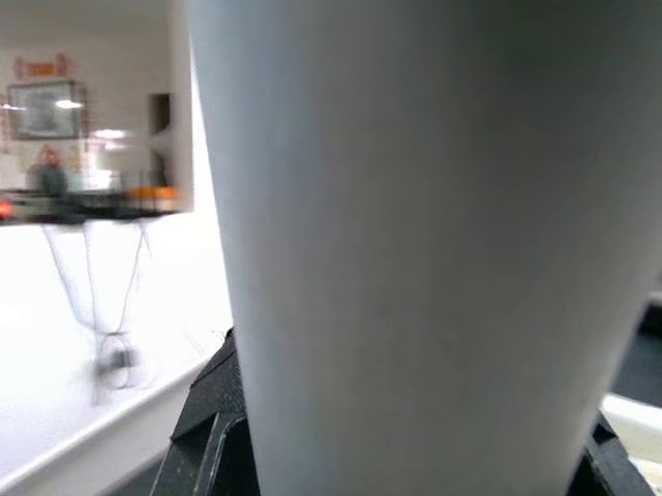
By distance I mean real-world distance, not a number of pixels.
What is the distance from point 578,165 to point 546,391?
2.8 cm

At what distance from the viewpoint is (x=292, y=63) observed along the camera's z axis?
0.041 m

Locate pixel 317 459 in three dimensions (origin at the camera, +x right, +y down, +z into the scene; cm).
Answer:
(-0.2, 3.0, 5.8)

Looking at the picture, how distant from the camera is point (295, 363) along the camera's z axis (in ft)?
0.175

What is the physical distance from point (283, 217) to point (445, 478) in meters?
0.040

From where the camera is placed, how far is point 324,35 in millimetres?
40

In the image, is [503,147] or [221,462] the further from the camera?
[221,462]

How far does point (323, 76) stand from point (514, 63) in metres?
0.018

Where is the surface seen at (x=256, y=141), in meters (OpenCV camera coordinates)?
(-0.008, -0.011, 0.046)

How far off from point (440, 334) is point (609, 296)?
0.067 ft

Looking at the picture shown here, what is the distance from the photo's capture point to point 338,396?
0.172 feet

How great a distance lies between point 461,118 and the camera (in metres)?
0.039

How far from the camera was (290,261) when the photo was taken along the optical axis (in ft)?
0.160

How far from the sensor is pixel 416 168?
41 mm

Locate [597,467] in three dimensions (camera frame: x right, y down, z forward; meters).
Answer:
(0.040, 0.034, 0.063)

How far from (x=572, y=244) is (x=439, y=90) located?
0.021 meters

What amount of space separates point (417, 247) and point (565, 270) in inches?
0.64

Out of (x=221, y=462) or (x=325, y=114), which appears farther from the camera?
(x=221, y=462)

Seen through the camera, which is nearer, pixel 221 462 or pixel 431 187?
pixel 431 187

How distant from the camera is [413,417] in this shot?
51 millimetres

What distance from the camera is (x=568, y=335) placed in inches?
1.90
